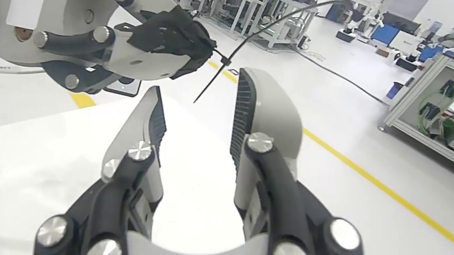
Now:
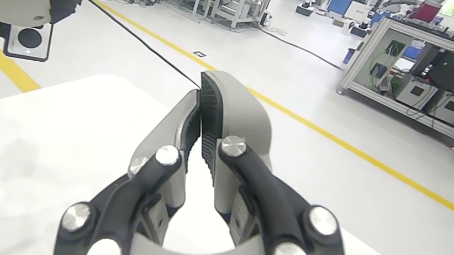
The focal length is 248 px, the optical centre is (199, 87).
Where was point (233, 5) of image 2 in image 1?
[272, 26]
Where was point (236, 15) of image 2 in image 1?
[274, 36]
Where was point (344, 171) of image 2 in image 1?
[384, 219]
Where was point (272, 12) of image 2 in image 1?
[311, 35]
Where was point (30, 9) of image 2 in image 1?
[162, 73]
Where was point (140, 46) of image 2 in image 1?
hidden
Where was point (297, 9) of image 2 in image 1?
[338, 34]
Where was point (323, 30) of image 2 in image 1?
[365, 58]
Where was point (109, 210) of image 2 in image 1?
on the gripper
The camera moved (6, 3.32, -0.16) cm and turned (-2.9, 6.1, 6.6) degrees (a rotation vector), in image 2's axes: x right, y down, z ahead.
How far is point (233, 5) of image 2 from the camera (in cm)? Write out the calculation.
In image 1: (272, 26)
Lens distortion: small
Without the rotation = (272, 26) rotated by (2.9, -6.1, -6.6) degrees = (237, 8)
Shift in x = 237 - 233 = 4 px, too small to triangulate
Estimated depth ~ 400.5 cm
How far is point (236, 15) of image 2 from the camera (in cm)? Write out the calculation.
In image 1: (274, 36)
Lens distortion: small
Without the rotation = (274, 36) rotated by (2.9, -6.1, -6.6) degrees = (240, 17)
Shift in x = 240 - 236 = 4 px, too small to triangulate
Estimated depth ~ 382.5 cm
